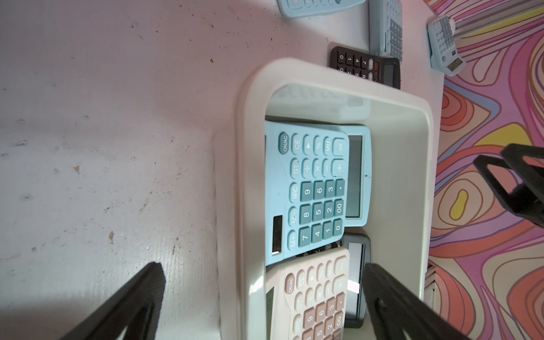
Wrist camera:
Euclidean distance to the cream calculator at pixel (306,282) from fingertips (millimetres) ... 122
the black calculator at pixel (376,68) left-right offset (millimetres) ... right 186
tool tip to the black calculator at pixel (376,68) along axis (millimetres) ... 315
